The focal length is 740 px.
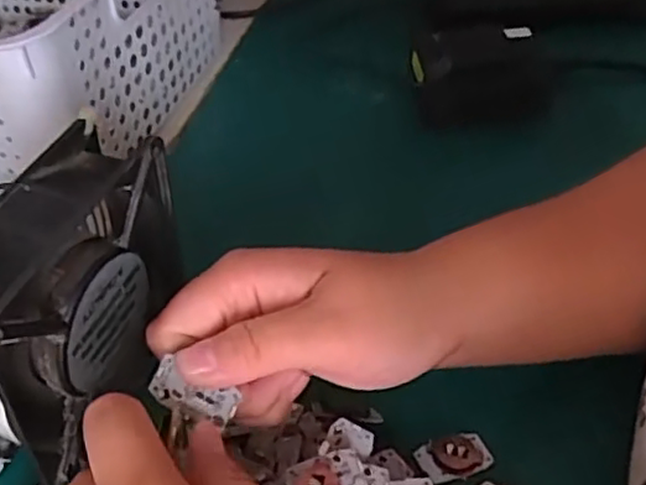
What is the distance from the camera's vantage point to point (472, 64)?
1.587 feet

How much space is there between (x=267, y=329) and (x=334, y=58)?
1.035ft

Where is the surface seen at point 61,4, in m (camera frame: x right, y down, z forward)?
(-0.227, -0.208, 0.613)

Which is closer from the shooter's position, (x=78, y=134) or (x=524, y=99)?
(x=78, y=134)

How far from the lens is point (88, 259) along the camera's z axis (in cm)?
28.0

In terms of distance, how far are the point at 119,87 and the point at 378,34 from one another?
0.20 meters

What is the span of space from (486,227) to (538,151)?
198 millimetres

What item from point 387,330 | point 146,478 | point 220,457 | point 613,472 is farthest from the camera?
point 613,472

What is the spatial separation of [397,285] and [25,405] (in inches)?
6.24

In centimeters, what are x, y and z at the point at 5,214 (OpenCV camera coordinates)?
(-11.7, -1.0, 25.9)

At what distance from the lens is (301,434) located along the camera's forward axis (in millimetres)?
318

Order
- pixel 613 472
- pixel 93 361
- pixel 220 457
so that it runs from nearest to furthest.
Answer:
pixel 220 457 < pixel 93 361 < pixel 613 472

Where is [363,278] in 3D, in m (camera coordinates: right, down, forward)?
(0.013, 0.013, 0.262)

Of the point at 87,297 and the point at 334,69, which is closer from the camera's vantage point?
the point at 87,297

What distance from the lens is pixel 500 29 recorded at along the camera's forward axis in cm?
52.6

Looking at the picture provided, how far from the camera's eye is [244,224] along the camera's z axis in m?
0.52

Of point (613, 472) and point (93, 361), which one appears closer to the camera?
point (93, 361)

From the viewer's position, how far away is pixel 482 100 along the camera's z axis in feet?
1.59

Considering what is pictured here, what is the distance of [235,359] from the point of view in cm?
24.3

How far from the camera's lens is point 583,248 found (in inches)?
12.13

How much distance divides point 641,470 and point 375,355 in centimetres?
11.0

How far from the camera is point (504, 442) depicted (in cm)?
36.4

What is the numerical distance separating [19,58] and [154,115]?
14.1cm
